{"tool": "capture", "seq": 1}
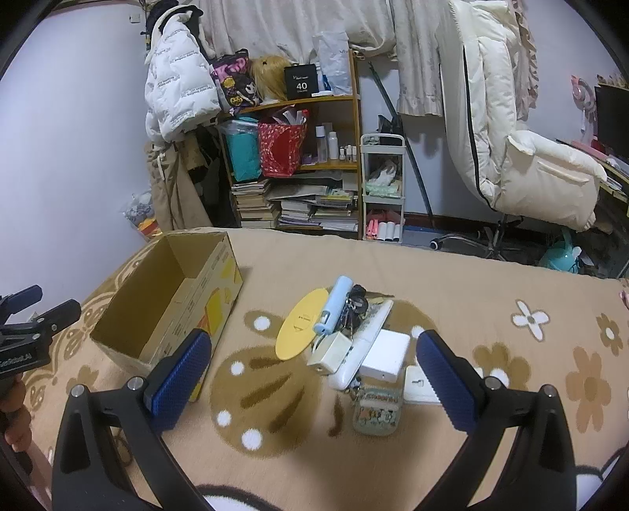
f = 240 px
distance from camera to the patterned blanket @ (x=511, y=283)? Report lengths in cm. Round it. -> Approximately 36 centimetres
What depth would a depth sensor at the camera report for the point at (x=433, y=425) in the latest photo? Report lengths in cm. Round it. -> Approximately 21 centimetres
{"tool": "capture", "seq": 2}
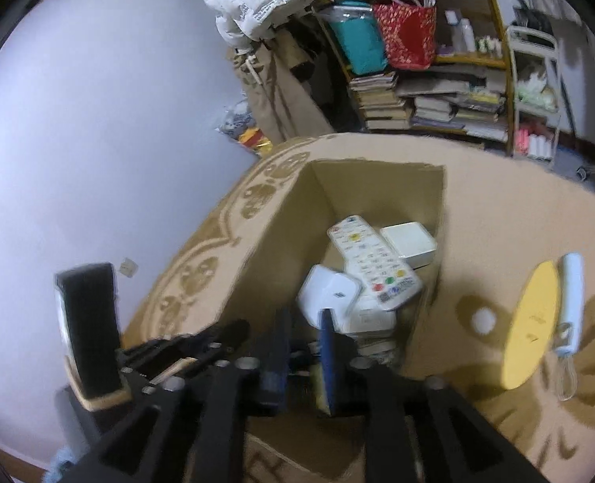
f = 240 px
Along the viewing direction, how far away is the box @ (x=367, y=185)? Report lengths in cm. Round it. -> Approximately 24 centimetres
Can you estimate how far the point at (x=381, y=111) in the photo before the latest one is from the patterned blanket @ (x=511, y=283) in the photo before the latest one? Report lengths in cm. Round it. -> Approximately 106 centimetres
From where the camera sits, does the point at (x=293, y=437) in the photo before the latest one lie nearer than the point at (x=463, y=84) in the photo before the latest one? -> Yes
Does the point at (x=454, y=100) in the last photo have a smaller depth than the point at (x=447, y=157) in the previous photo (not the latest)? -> Yes
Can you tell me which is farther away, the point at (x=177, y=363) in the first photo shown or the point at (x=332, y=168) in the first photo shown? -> The point at (x=332, y=168) in the first photo shown
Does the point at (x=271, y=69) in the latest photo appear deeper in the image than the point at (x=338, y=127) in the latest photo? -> No
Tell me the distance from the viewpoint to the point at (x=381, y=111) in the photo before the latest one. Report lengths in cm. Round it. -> Approximately 104 centimetres
